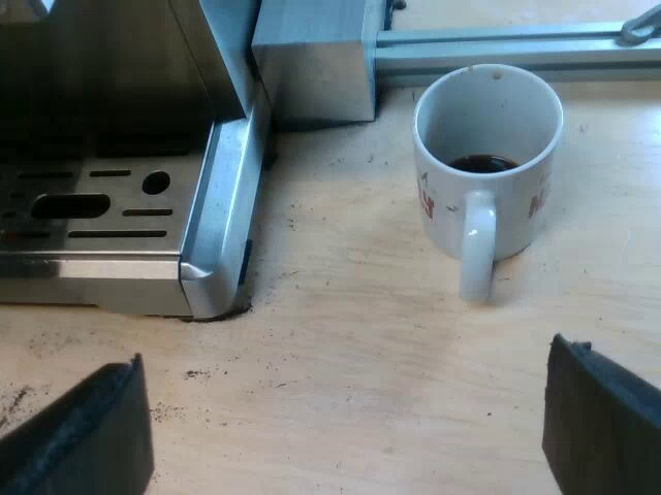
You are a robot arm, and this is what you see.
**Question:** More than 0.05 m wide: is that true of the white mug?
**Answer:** Yes

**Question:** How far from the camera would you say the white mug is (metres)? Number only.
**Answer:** 0.400

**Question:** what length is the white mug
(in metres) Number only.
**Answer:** 0.120

